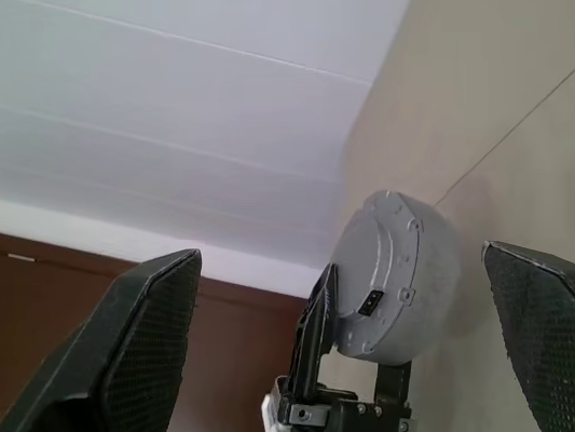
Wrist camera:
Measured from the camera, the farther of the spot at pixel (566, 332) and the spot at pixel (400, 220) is the spot at pixel (400, 220).
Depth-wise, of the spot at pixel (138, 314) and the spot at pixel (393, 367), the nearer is the spot at pixel (138, 314).
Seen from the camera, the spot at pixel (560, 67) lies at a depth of 20.3 centimetres.
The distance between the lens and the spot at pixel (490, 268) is 9.6 centimetres.
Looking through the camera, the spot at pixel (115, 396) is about 6.1 centimetres away.
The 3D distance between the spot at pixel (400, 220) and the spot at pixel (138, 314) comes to 15.9 centimetres.
